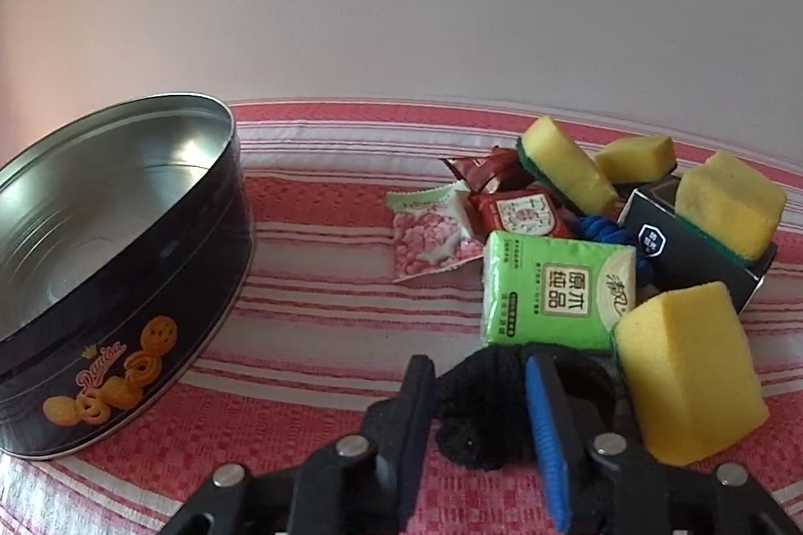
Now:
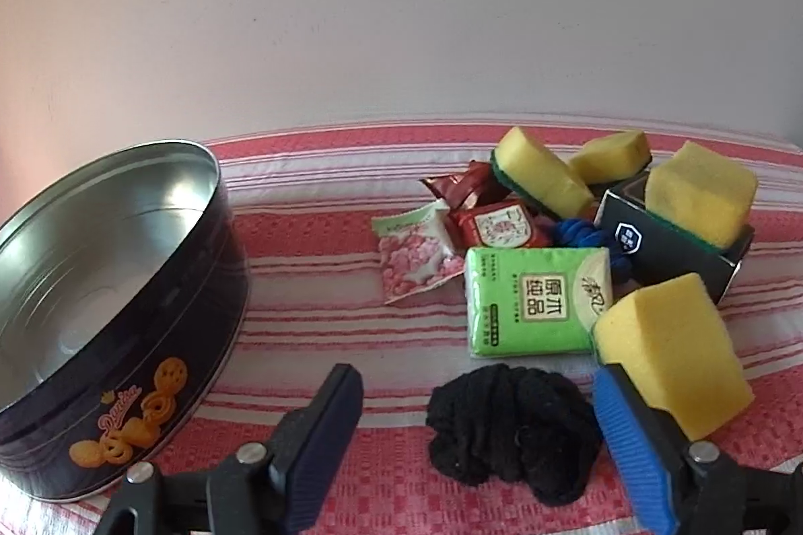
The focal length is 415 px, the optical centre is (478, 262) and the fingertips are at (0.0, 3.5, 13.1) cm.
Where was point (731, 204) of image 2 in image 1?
[762, 217]
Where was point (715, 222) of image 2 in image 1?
[744, 233]
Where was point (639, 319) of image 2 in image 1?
[666, 324]
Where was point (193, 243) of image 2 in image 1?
[197, 197]
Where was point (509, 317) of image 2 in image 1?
[529, 308]
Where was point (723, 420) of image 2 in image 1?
[738, 437]
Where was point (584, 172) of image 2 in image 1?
[608, 171]
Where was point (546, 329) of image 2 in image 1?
[565, 324]
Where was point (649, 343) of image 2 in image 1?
[673, 349]
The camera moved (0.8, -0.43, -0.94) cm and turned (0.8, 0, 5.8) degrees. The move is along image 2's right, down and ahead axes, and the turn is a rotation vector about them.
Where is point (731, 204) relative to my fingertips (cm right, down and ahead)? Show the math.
Same point in image 1: (762, 217)
Lens distortion: too large to triangulate
Depth by eye ≈ 15.6 cm
Right of the camera ≈ 11.1 cm
Down from the camera ≈ -2.6 cm
Offset = (right, down, depth) - fingertips = (11.1, -2.6, 15.6) - (0.0, 3.5, 13.1) = (11.1, -6.1, 2.5) cm
Between the fingers? no
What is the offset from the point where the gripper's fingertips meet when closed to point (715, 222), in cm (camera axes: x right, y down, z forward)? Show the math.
Same point in image 1: (744, 233)
Lens distortion: too large to triangulate
Depth by eye ≈ 16.1 cm
Right of the camera ≈ 10.5 cm
Down from the camera ≈ -1.8 cm
Offset = (right, down, depth) - fingertips = (10.5, -1.8, 16.1) - (0.0, 3.5, 13.1) = (10.5, -5.3, 3.0) cm
Between the fingers? no
